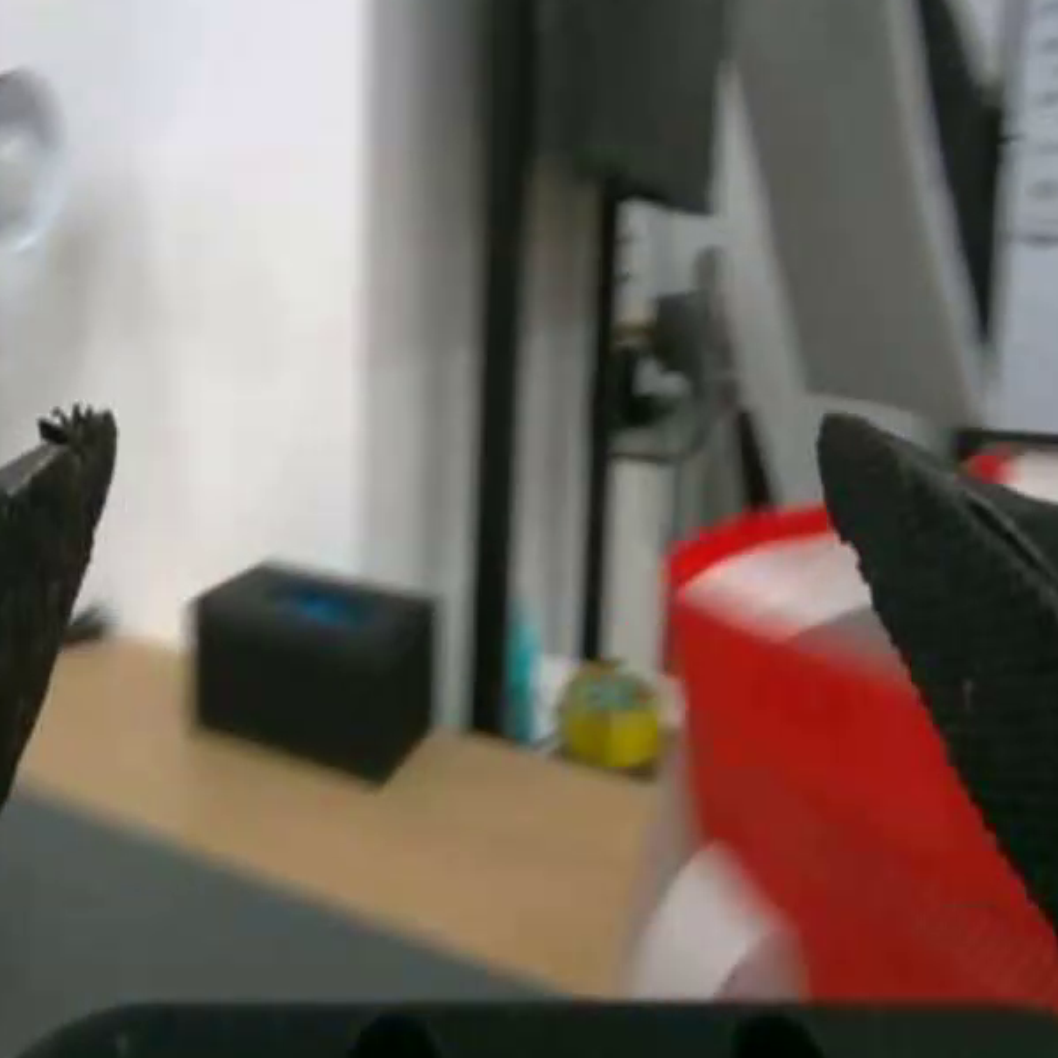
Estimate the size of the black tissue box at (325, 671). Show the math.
True span ≈ 21.8 cm
Edges: (195, 640), (432, 697)
Span in the image = √((432 - 195)² + (697 - 640)²) = 244 px
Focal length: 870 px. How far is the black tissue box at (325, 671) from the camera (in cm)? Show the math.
Depth = focal length × true span / span in the image = 870 × 21.8 / 244 = 77.7 cm
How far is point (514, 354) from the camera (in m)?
0.895
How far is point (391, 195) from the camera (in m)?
0.853
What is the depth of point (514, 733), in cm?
104.9
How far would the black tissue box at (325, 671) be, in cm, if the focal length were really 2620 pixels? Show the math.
Depth = focal length × true span / span in the image = 2620 × 21.8 / 244 = 234.1 cm
